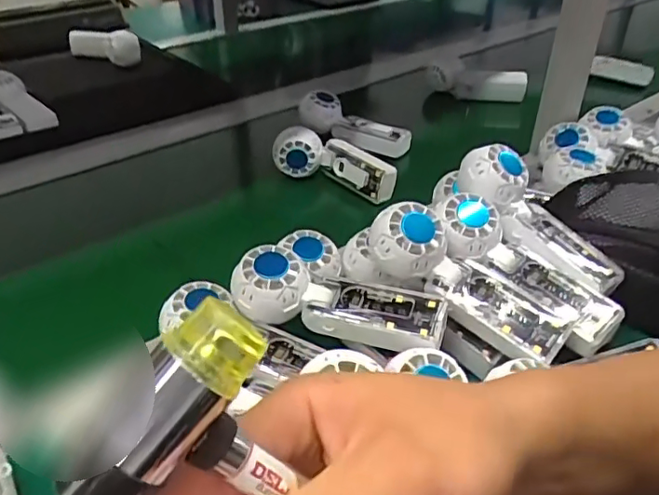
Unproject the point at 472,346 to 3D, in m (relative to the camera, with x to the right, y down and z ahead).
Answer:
(0.115, 0.079, 0.445)

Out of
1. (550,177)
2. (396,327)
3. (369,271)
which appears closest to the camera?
(396,327)

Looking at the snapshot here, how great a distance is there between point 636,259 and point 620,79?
607 millimetres

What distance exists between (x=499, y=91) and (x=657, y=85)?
30.9cm

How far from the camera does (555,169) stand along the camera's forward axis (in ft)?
1.948

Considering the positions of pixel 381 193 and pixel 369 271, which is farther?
pixel 381 193

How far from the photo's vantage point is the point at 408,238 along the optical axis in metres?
0.434

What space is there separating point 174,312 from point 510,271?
0.273 m

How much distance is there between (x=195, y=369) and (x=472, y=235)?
1.190ft

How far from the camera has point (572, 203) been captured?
0.527m

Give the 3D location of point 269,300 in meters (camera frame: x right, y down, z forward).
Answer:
(-0.047, 0.041, 0.431)

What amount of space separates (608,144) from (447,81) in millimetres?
363

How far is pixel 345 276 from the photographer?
1.647 feet

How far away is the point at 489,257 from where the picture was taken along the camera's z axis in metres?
0.468

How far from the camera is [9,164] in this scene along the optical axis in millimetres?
772

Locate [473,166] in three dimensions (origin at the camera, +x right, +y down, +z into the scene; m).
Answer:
(0.130, -0.073, 0.500)

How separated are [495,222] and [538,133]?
1.173 ft

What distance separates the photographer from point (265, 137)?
84.1 centimetres

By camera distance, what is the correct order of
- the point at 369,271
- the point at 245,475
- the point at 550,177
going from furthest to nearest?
the point at 550,177
the point at 369,271
the point at 245,475

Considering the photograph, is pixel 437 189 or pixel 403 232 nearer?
pixel 403 232

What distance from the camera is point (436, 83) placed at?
0.959 meters

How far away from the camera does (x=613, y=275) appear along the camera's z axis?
0.465m

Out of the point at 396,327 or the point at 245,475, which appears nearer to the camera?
the point at 245,475
